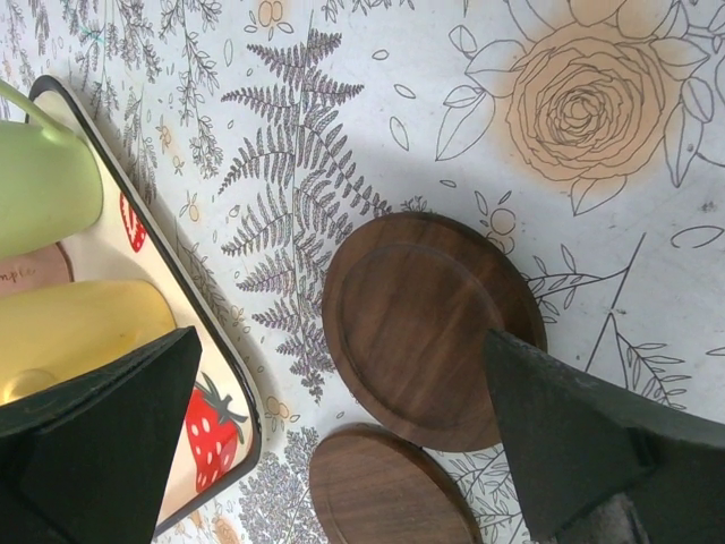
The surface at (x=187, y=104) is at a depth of 23.1cm.
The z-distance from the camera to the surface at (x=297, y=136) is 19.4cm.
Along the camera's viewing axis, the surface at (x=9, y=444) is 6.4cm out.
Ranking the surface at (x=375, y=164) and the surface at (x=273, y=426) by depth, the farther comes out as the surface at (x=273, y=426).
